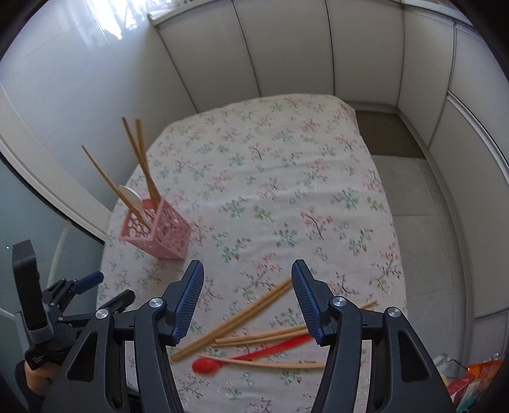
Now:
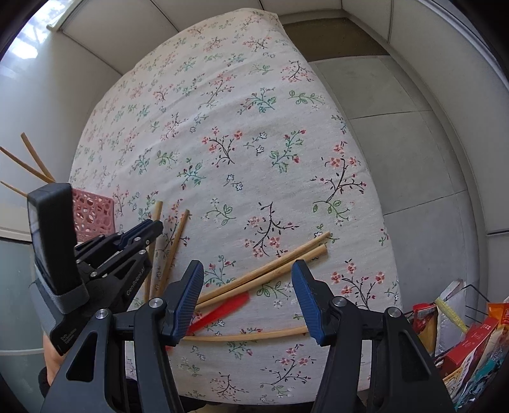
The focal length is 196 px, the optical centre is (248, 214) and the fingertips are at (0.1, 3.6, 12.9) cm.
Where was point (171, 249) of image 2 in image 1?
[255, 291]
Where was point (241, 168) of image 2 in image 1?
[328, 245]
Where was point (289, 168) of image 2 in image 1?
[359, 254]
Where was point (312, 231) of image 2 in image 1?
[366, 297]
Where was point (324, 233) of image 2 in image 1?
[373, 299]
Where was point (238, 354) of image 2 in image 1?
[288, 381]
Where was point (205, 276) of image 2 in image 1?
[281, 316]
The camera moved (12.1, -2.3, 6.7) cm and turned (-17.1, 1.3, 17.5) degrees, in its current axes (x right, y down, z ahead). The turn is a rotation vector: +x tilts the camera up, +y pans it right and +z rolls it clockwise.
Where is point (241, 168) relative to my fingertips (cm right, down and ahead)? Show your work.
In image 1: (328, 245)
Lens distortion: too large to triangulate
Depth ≈ 21.3 cm
Right of the camera = (x - centre x) × depth / focal length = (241 - 248) × 21.3 / 196 = -0.8 cm
Down from the camera = (y - centre y) × depth / focal length = (168 - 214) × 21.3 / 196 = -5.0 cm
From the fingertips = (right, down, depth) - fingertips = (-0.8, -5.0, 21.3) - (0.1, 3.6, 12.9) = (-0.9, -8.6, 8.4) cm
Is that point where the fingertips would close? no
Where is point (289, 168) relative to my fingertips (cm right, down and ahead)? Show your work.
In image 1: (359, 254)
Lens distortion: too large to triangulate
Depth ≈ 19.5 cm
Right of the camera ≈ 4.2 cm
Down from the camera ≈ -4.7 cm
From the fingertips = (right, down, depth) - fingertips = (4.2, -4.7, 19.5) - (0.1, 3.6, 12.9) = (4.1, -8.3, 6.6) cm
Is that point where the fingertips would close? no
